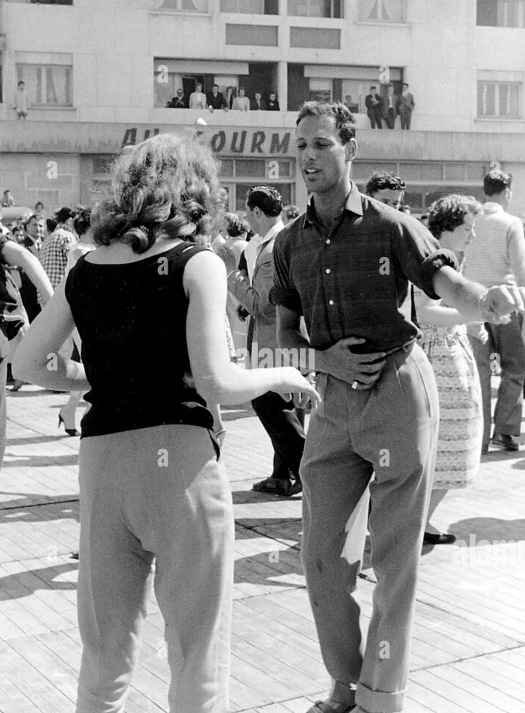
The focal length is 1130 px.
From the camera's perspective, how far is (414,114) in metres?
33.6

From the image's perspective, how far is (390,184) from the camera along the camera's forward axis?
21.8 ft

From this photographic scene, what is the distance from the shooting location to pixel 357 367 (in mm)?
3642

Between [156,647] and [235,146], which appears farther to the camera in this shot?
[235,146]

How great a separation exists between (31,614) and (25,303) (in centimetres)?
796

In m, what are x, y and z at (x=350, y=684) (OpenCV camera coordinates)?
(0.30, 1.10, 3.75)

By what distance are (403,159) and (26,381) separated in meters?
30.3

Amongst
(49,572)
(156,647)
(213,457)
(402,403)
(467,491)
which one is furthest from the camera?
(467,491)

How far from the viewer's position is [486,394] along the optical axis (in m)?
8.94

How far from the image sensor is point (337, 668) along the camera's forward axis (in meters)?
3.74

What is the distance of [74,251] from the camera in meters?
8.87

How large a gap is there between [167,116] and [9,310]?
27220 mm

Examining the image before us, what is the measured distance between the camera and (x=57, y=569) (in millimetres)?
5839

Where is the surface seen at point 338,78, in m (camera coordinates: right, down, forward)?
(2.21, -8.07, 33.10)

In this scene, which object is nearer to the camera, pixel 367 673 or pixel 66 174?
pixel 367 673

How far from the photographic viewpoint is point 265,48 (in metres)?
32.2

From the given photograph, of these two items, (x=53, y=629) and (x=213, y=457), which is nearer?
(x=213, y=457)

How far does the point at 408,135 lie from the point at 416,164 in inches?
33.4

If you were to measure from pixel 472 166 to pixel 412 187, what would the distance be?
2052mm

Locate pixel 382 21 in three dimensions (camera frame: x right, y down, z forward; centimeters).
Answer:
(338, -947, 3223)

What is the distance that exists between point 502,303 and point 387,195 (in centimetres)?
357

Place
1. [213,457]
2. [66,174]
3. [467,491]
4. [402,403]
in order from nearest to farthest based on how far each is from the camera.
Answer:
[213,457] → [402,403] → [467,491] → [66,174]

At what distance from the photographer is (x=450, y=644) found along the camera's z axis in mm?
4550
